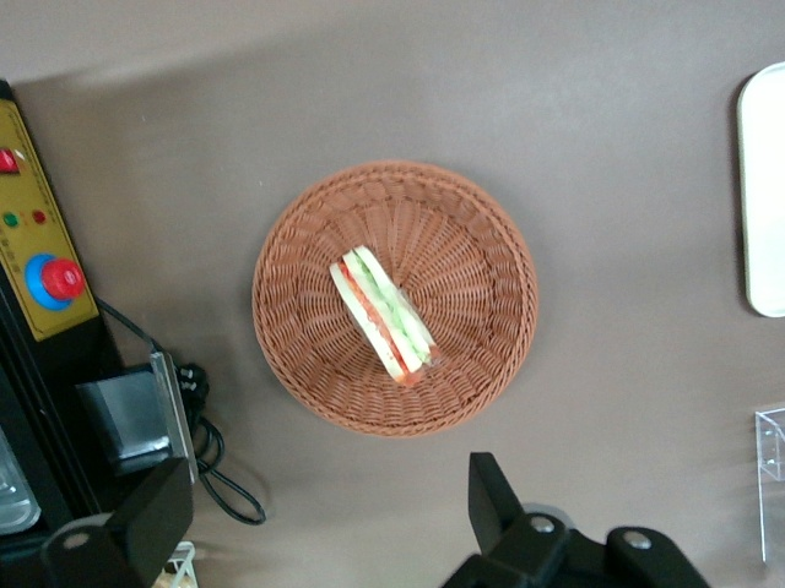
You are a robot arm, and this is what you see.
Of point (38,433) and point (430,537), point (38,433) is higher.
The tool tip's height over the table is 38.2 cm.
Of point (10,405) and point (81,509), point (81,509) is lower.
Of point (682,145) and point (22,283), point (682,145) is lower.
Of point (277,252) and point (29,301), point (277,252) is lower.
